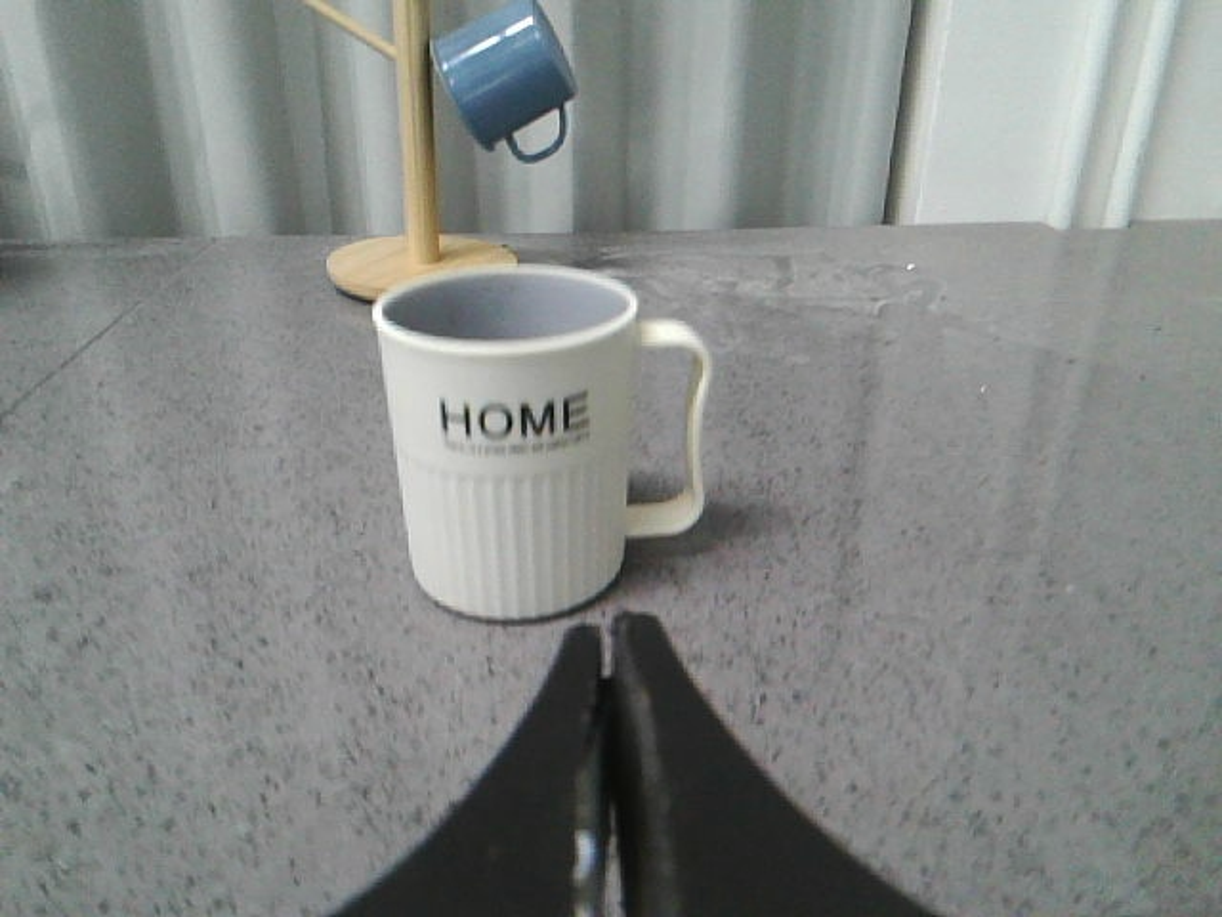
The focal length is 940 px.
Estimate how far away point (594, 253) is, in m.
0.724
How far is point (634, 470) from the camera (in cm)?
40.6
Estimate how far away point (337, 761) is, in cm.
25.6
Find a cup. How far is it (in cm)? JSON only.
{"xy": [506, 362], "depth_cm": 26.6}
